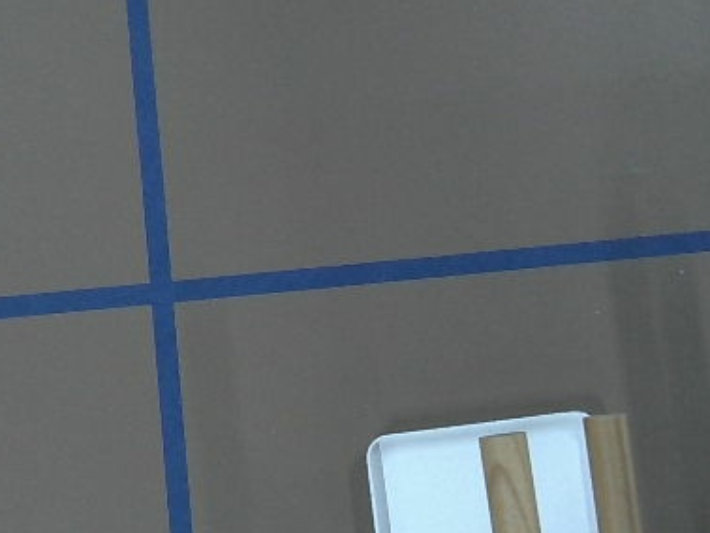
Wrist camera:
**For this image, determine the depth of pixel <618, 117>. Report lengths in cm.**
42.7cm

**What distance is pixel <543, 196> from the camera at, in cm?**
41.8cm

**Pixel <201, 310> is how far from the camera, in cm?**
40.0cm

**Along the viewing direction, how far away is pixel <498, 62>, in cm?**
42.8cm

